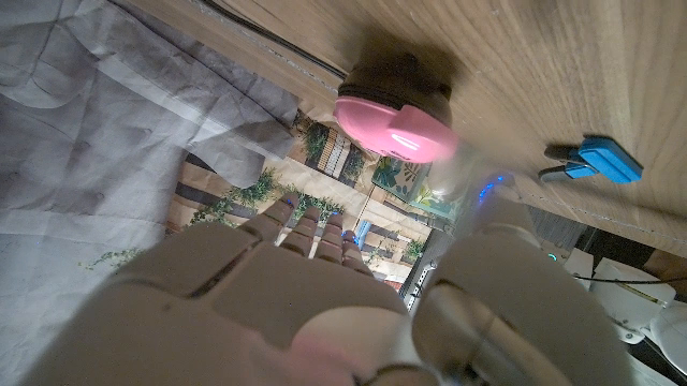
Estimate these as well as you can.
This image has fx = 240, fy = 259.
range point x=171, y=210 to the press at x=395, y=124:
62.9 centimeters
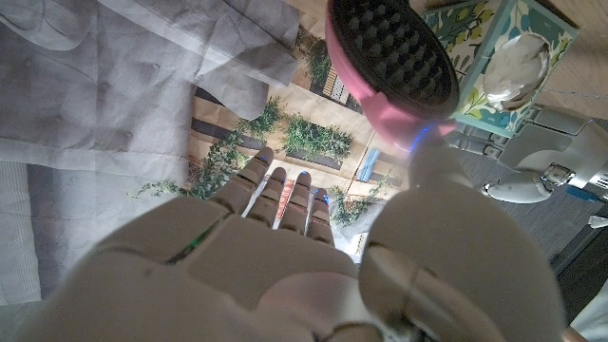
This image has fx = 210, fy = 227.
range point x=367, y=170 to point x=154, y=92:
67.4 centimeters
